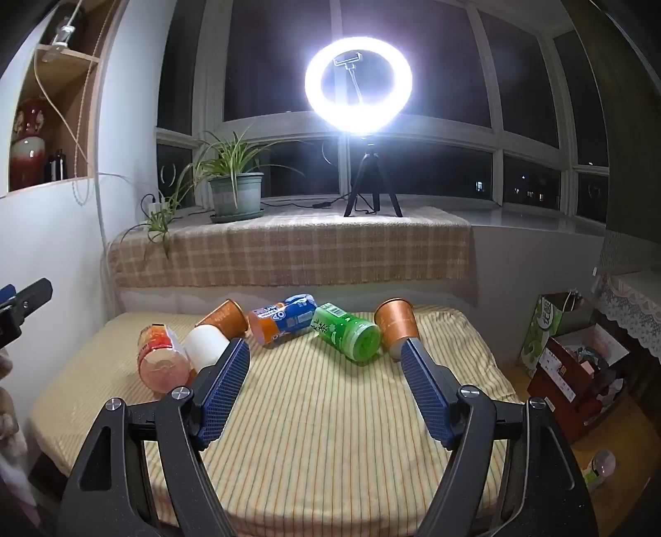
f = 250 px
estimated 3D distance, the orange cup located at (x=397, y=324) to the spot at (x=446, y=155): 1.182 metres
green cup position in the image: (x=347, y=337)
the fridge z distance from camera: not in the image
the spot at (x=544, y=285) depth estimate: 0.532 metres
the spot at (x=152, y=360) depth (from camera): 0.277 metres
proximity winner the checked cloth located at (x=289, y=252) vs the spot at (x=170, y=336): the spot at (x=170, y=336)
